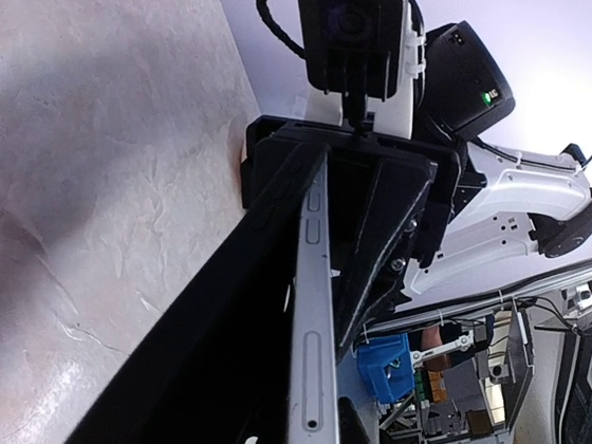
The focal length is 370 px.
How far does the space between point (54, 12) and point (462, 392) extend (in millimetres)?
4301

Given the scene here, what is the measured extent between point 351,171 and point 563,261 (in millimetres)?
832

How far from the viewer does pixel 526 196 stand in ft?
0.984

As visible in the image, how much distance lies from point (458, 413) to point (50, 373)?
4098 millimetres

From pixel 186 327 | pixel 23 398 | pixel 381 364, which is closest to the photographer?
pixel 186 327

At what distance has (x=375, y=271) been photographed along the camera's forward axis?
0.391 feet

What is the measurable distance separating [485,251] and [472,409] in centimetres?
376.3

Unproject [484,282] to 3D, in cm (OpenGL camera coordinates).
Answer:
(41.8, -13.4, -75.0)

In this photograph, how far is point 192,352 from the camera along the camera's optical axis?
2.47 inches

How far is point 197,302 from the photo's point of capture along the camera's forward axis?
7.2 centimetres

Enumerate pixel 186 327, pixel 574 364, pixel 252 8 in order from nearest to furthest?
1. pixel 186 327
2. pixel 252 8
3. pixel 574 364

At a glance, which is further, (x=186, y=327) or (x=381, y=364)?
(x=381, y=364)

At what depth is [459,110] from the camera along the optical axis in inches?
7.93

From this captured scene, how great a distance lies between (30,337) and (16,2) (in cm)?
18.4

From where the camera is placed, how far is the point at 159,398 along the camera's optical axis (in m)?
0.054

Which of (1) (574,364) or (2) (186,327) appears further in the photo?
(1) (574,364)

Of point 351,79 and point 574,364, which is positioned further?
point 574,364

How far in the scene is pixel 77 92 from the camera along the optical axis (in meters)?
0.198

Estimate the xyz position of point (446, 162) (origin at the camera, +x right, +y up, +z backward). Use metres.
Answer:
(0.067, 0.027, -0.156)

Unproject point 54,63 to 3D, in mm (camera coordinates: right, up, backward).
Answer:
(-146, 96, -179)

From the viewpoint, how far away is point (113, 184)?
218 millimetres

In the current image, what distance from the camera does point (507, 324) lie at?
2.473 feet

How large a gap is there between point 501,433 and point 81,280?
4007 millimetres
